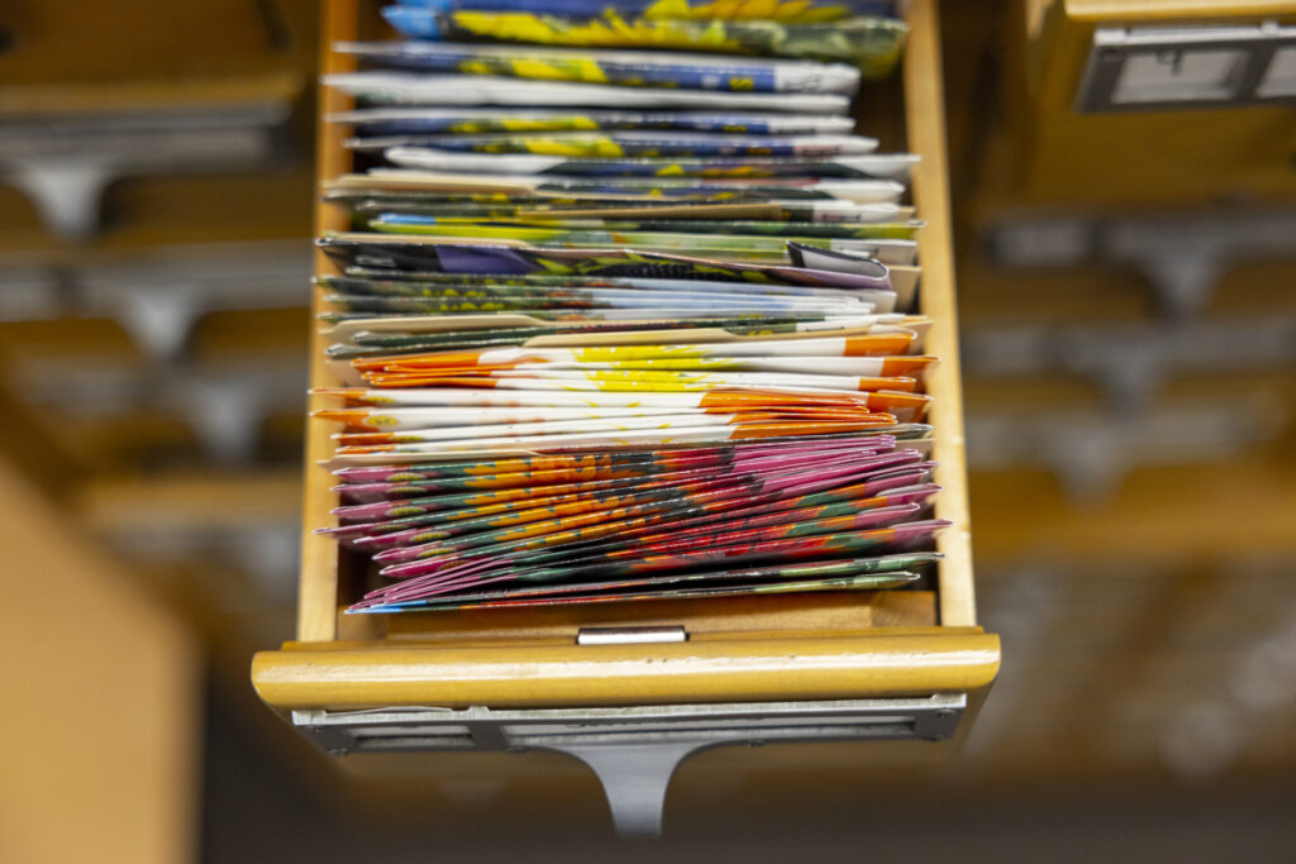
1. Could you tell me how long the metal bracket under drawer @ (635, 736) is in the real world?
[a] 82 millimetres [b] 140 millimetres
b
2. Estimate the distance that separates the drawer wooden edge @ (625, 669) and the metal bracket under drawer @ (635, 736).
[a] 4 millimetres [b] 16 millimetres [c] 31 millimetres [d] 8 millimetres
c
